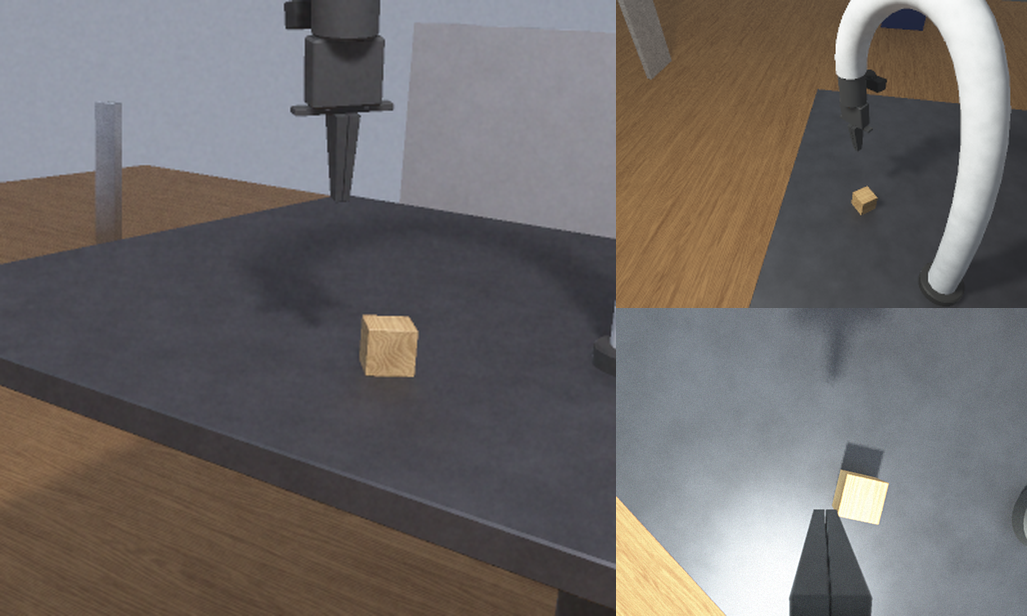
Input: Checking: how far is the block at (859, 497) from the spot at pixel (664, 506)? A rough figure will do. Use a full sentence.
Output: The Euclidean distance from the block at (859, 497) to the spot at pixel (664, 506) measures 22 cm.
Input: Give an estimate of the distance between the spot at pixel (722, 413) and the spot at pixel (971, 587). A rough figure will do. Use a full sentence.
Output: The vector from the spot at pixel (722, 413) to the spot at pixel (971, 587) has a length of 37 cm.
Input: Which is at a greater distance from the camera, the spot at pixel (1019, 408) or the block at (859, 497)? Use a full sentence.
Output: Of the pair the spot at pixel (1019, 408) and the block at (859, 497), the one farther out is the spot at pixel (1019, 408).
Input: Next, the distance between the spot at pixel (929, 418) and the spot at pixel (958, 614). A rough figure will do. Use a full sentence.
Output: The 3D distance between the spot at pixel (929, 418) and the spot at pixel (958, 614) comes to 25 cm.
Input: Estimate the distance that separates the spot at pixel (948, 531) and the spot at pixel (1019, 408). A rough figure will do. Use a full sentence.
Output: Measured point to point, the spot at pixel (948, 531) and the spot at pixel (1019, 408) are 18 cm apart.
Input: What distance separates the spot at pixel (722, 413) from the camera? A rough figure will do. Use a full sentence.
Output: The depth of the spot at pixel (722, 413) is 28 cm.
Input: In this picture, how far from the camera is the spot at pixel (958, 614)? A rough figure will do. Use a full sentence.
Output: In this image, the depth of the spot at pixel (958, 614) is roughly 32 cm.
Input: From the camera, how far is the spot at pixel (948, 531)? A rough figure will do. Use a full sentence.
Output: The camera sees the spot at pixel (948, 531) at a depth of 31 cm.
